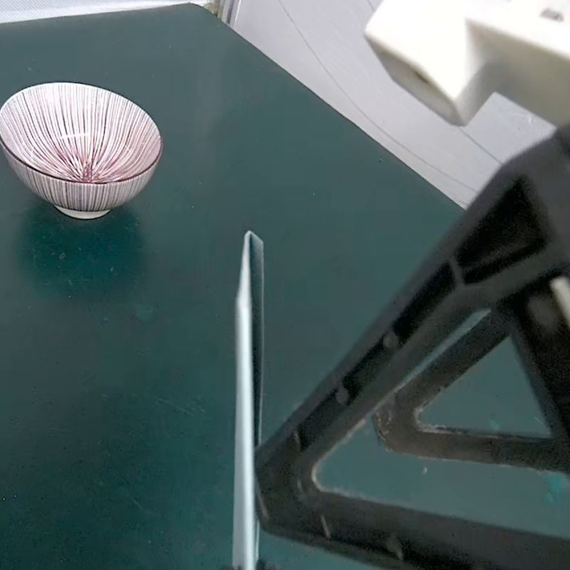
Do you know how wide the bowl at <81, 134> is (m)? Answer: 0.112 m
What's the range from the camera to the bowl at <81, 134> (m)? Answer: 0.383 m
